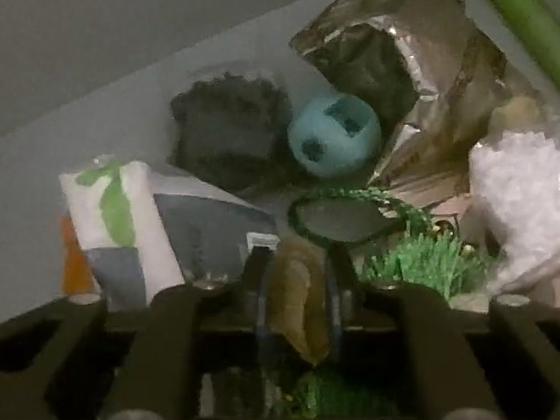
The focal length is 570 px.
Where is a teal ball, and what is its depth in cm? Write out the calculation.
Location: (335, 136)
Edges: (289, 147), (378, 123)
Span in pixels = sqrt((378 - 289)^2 + (147 - 123)^2) = 92 px
Actual span ≈ 3.1 cm
Depth = focal length * actual span / span in pixels = 570 * 3.1 / 92 = 19.2 cm
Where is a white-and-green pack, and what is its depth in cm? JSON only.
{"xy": [116, 211], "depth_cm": 13.9}
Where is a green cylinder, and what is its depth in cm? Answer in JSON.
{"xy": [529, 23], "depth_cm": 24.1}
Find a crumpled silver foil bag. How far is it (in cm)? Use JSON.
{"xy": [395, 50], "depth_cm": 18.5}
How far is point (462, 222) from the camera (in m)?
0.171
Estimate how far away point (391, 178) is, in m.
0.181
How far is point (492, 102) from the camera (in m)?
0.196
